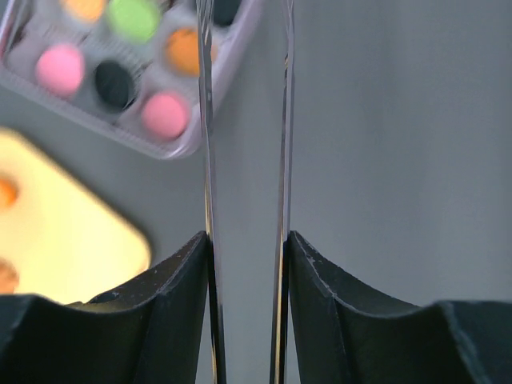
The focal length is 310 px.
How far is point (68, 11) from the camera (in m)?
0.291
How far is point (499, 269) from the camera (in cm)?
33.2
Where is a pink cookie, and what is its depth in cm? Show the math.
Pixel: (61, 66)
Edge pixels: (41, 55), (82, 82)
Apparent span = √((82 - 41)² + (82 - 55)²) = 49 px
True span ≈ 4.5 cm
Distance = focal length × true span / apparent span = 310 × 4.5 / 49 = 28.5 cm
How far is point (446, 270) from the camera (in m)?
0.332
